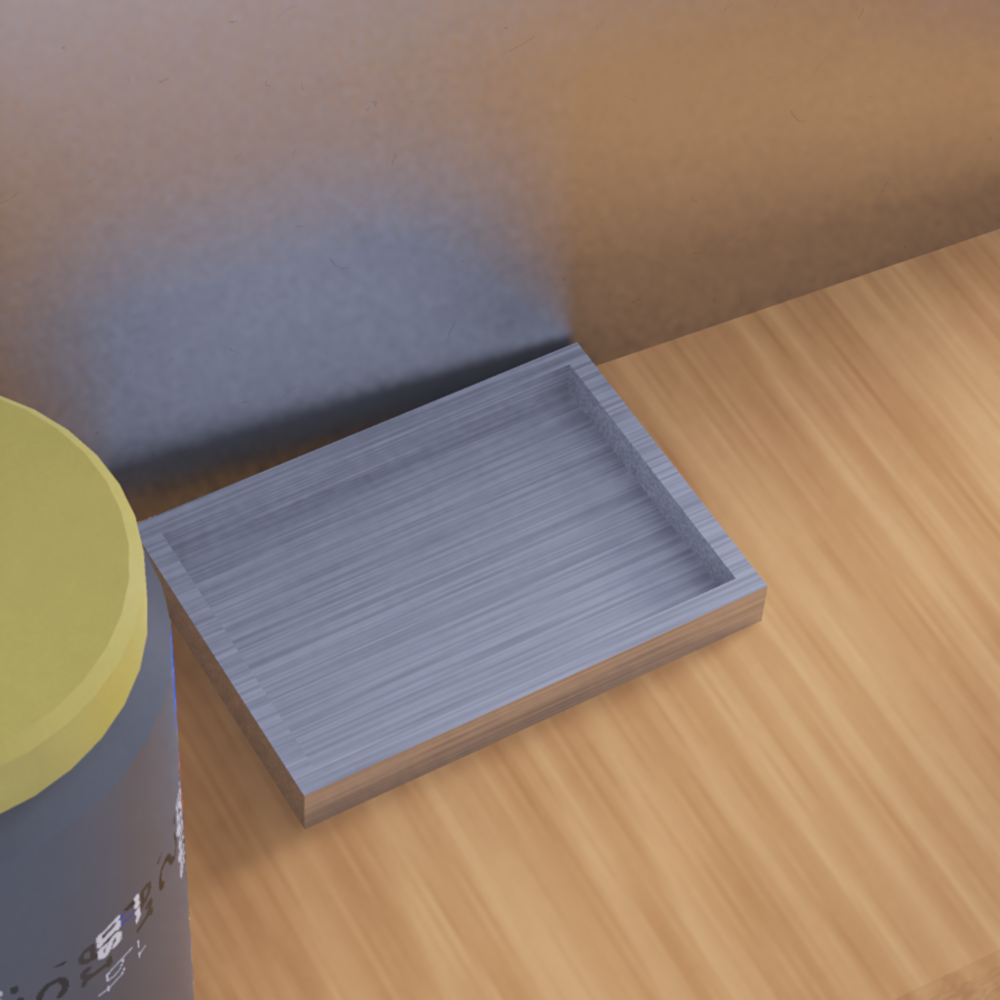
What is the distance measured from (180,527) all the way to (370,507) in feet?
0.13

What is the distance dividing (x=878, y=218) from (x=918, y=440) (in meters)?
0.05

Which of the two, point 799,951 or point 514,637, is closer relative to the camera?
point 799,951

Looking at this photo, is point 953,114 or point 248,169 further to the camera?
point 953,114

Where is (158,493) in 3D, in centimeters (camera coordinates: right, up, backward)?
(-6.7, 0.1, -63.4)

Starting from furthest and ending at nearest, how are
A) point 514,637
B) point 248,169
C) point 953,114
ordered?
point 953,114 > point 514,637 > point 248,169

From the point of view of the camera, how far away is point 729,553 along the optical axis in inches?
24.57

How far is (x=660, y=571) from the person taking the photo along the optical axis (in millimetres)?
631

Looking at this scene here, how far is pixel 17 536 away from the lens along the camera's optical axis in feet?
1.54

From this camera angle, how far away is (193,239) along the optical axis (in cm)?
58.4

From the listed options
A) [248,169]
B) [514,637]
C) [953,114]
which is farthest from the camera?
[953,114]

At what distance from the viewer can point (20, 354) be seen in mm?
586

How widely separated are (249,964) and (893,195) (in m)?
0.21

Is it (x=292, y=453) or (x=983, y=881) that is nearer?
(x=983, y=881)

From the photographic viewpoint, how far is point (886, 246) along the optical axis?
0.68 meters

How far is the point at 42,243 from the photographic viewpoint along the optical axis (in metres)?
0.57

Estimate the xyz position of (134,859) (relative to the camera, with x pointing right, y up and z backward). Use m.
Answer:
(-0.055, -0.054, -0.487)

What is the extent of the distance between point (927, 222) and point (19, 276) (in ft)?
0.69

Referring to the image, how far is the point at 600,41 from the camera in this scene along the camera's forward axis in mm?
594

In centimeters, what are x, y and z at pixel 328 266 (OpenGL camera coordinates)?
(-3.2, 4.4, -60.6)

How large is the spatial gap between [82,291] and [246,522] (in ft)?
0.24

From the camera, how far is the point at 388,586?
626mm

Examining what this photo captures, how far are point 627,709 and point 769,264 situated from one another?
0.11 m
